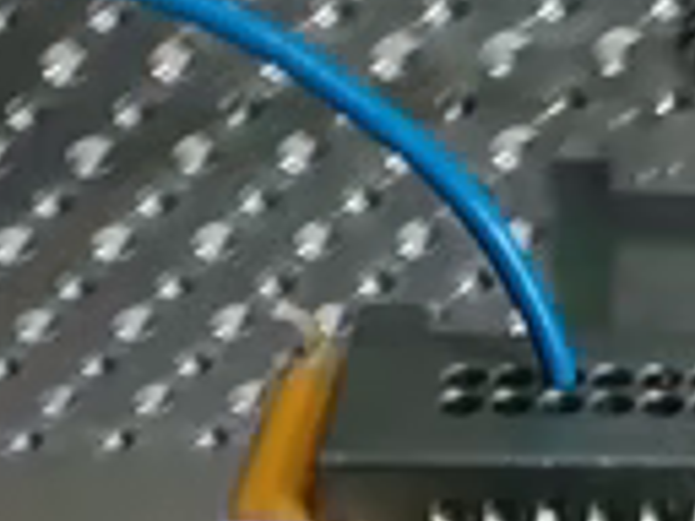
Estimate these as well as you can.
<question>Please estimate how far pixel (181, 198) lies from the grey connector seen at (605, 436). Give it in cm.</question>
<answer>~21.3 centimeters</answer>
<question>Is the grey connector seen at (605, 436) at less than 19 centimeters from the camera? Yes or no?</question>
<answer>yes</answer>
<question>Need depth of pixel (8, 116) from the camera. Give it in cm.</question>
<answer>~31.8 centimeters</answer>
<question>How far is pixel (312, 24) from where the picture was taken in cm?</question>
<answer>~29.4 centimeters</answer>
